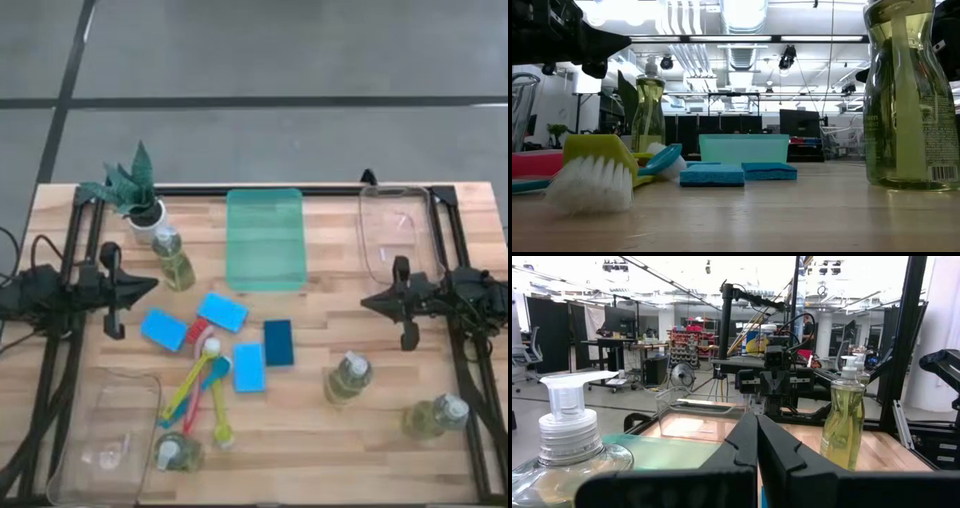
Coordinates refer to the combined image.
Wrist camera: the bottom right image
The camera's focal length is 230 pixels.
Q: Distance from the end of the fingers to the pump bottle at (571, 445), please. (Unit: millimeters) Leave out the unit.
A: 106
